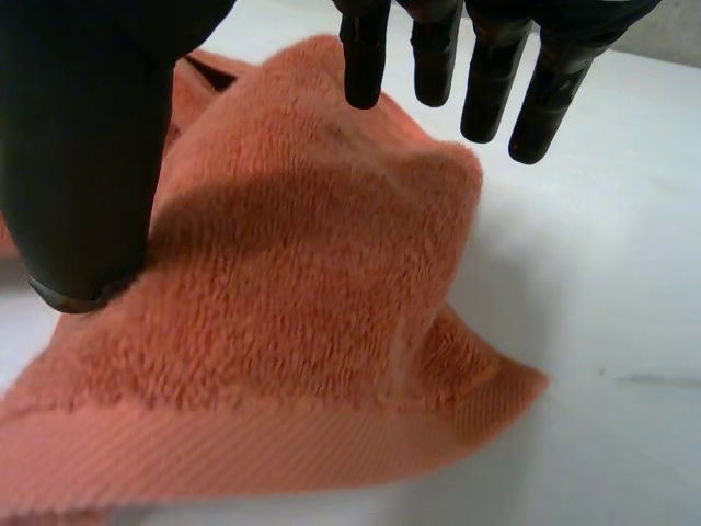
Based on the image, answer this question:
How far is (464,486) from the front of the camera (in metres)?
0.12

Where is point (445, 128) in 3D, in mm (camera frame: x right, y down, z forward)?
(71, -94, 309)

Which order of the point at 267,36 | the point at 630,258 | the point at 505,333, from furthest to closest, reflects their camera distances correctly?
the point at 267,36, the point at 630,258, the point at 505,333

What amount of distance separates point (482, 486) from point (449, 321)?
0.05 metres

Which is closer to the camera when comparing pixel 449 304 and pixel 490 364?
pixel 490 364

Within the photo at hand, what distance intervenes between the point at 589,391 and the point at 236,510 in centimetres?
12.1

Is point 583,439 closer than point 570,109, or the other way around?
point 583,439

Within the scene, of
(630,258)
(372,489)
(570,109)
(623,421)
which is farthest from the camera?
(570,109)

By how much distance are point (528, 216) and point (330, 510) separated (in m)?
0.18

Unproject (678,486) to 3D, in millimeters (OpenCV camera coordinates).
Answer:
(97, 66, 125)

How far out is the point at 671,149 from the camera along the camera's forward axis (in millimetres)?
301

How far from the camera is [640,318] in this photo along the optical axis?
0.17 meters

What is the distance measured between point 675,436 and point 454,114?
0.26 metres

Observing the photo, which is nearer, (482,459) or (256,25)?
(482,459)

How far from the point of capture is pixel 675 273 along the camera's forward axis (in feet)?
0.65

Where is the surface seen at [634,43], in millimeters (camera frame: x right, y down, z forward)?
(350, -263, 519)

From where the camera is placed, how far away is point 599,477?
0.413ft

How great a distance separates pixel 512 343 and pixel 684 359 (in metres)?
0.06

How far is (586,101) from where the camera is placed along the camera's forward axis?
1.213ft

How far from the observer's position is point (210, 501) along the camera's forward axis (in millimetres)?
116

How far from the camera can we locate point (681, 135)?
12.76 inches

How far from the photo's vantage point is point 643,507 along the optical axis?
120 millimetres
